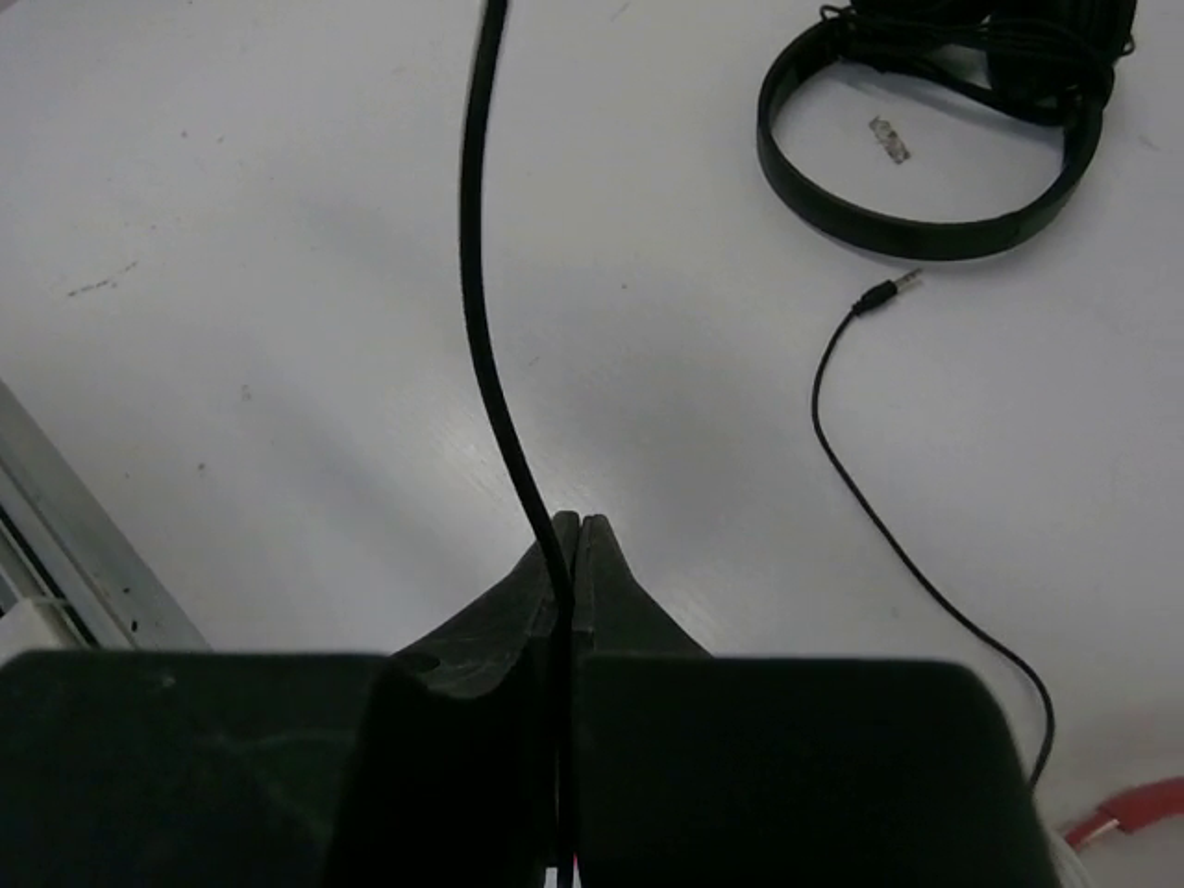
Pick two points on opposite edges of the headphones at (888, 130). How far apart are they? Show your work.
True size ≈ 14.4 cm
Edges: (757, 130), (1101, 130)
Size in the image = 1101 - 757 = 344 px
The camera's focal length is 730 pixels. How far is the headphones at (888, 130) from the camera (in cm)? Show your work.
Distance = focal length · true size / size in the image = 730 · 14.4 / 344 = 30.6 cm
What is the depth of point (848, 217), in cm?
31.8
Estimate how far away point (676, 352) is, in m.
0.33
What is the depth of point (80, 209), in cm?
41.1
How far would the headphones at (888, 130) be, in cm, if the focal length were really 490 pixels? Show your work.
Distance = focal length · true size / size in the image = 490 · 14.4 / 344 = 20.5 cm
